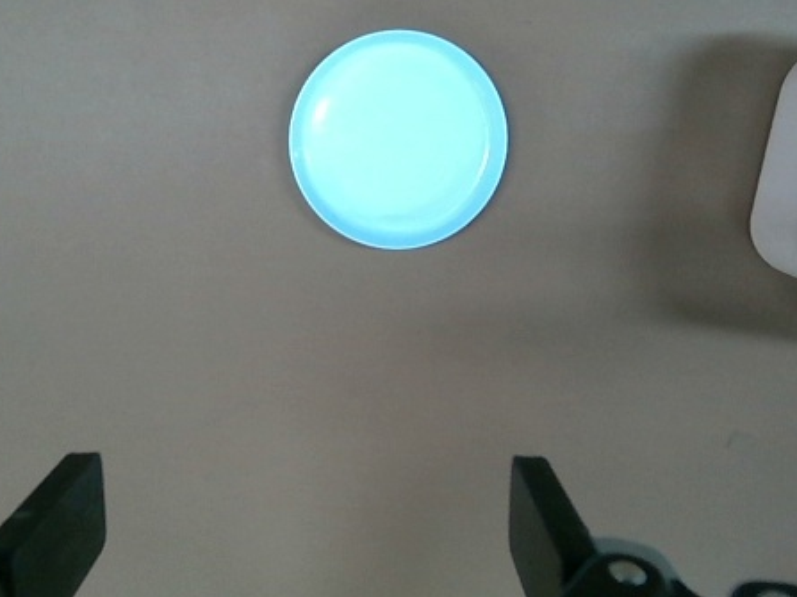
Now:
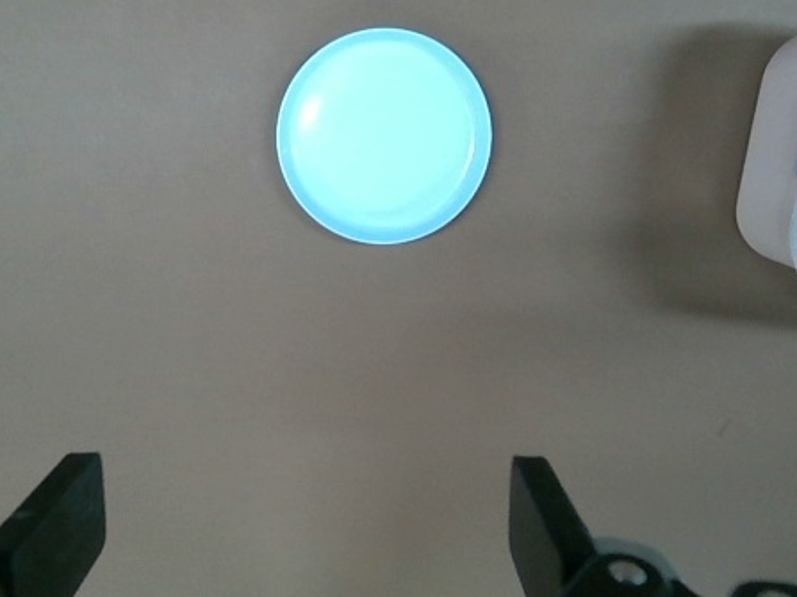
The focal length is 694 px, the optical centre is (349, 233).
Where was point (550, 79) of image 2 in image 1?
[567, 85]
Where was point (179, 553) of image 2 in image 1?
[180, 555]
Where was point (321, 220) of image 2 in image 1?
[332, 223]
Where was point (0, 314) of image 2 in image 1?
[3, 311]
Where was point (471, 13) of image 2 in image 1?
[489, 16]
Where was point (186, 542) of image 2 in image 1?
[187, 545]
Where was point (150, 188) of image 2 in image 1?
[159, 186]
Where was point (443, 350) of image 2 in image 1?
[451, 356]
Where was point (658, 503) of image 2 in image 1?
[664, 513]
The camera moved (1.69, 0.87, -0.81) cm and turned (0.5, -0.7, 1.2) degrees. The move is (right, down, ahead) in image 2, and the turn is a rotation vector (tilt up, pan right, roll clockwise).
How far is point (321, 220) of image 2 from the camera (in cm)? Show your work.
Match in image 1: (332, 223)
Lens distortion: small
Without the rotation = (332, 223) rotated by (-0.5, 0.7, -1.2) degrees = (340, 229)
Parallax in x = 340 − 321 = 19 px
Pixels from centre = 340 − 349 = -9 px
Depth = (focal length × move right − pixels from centre × move ahead) / parallax = (694 × 1.69 − (-9) × (-0.81)) / 19 = (1172.86 − 7.29) / 19 = 1165.57 / 19 = 61.3 cm
